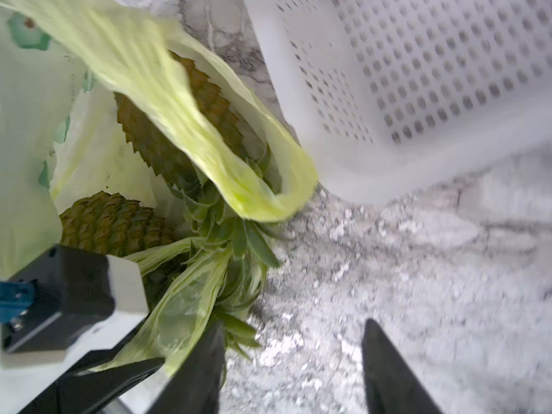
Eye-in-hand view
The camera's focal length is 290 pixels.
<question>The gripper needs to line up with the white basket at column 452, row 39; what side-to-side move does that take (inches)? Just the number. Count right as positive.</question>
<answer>5.2</answer>
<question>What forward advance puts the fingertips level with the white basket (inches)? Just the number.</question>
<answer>8.0</answer>
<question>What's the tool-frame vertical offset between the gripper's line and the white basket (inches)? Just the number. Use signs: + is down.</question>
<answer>-2.9</answer>
